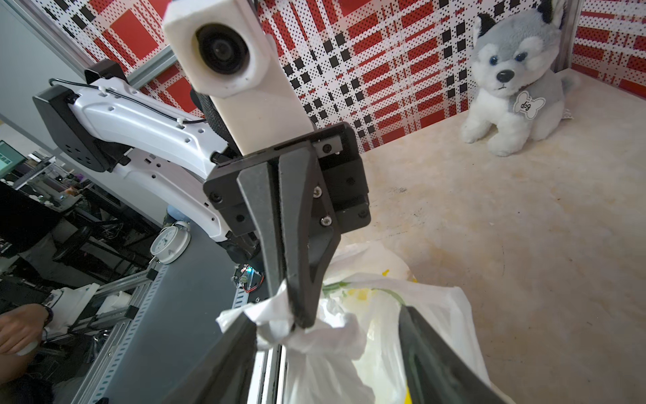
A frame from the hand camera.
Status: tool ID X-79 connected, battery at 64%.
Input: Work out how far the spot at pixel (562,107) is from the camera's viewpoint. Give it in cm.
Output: 42.0 cm
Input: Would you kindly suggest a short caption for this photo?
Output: Robot arm gripping a bag near a plush husky
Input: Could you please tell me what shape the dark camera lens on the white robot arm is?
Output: The lens is round.
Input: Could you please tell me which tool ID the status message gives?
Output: X-79
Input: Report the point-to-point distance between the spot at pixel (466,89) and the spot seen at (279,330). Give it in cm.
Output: 73.1 cm
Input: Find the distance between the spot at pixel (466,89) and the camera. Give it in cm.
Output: 60.8 cm
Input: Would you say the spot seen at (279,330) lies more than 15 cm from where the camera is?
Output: No
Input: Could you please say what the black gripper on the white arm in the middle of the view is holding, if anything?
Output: Part of a white plastic bag
